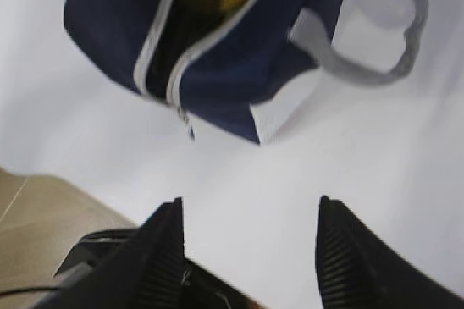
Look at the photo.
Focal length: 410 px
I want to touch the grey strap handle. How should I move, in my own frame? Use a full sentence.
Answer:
For the tool tip to get to the grey strap handle, move it 3 cm to the right, 3 cm up and 12 cm forward.
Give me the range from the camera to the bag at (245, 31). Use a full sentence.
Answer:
Along the camera's viewing axis, the bag at (245, 31) is 22 cm out.
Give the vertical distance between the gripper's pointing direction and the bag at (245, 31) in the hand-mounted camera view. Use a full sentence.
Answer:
Aligning the fingers with the bag at (245, 31), as seen in the wrist camera, takes a vertical move of 3 cm up.
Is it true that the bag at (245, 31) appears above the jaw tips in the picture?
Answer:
Yes.
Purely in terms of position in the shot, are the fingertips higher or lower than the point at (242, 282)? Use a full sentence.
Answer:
In the shot, the fingertips appear higher than the point at (242, 282).
